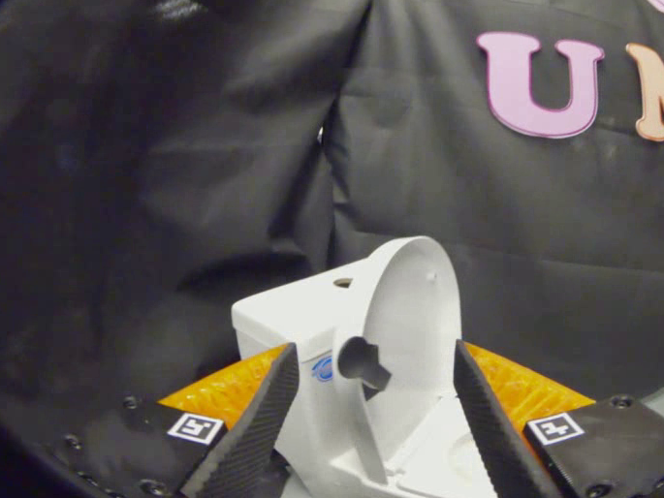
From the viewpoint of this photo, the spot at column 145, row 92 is 344 mm away.
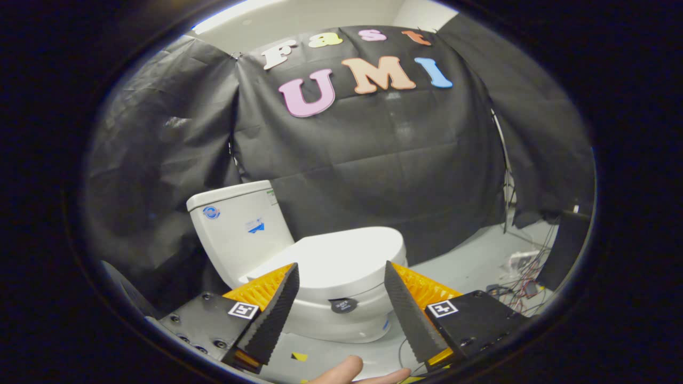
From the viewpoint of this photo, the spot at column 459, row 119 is 675 mm away.
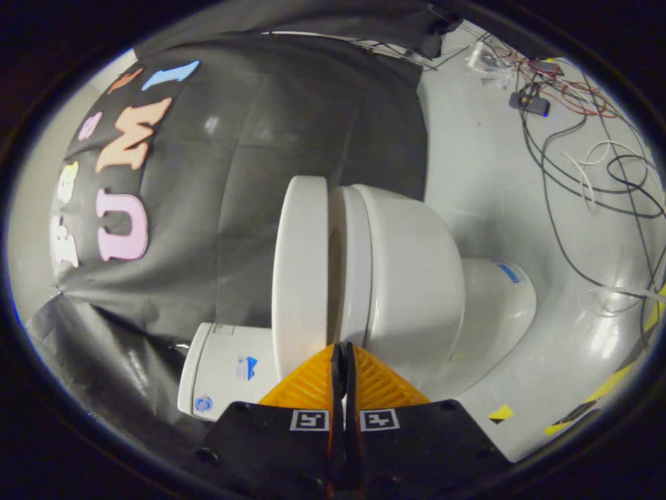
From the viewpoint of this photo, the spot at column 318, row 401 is 77 mm away.
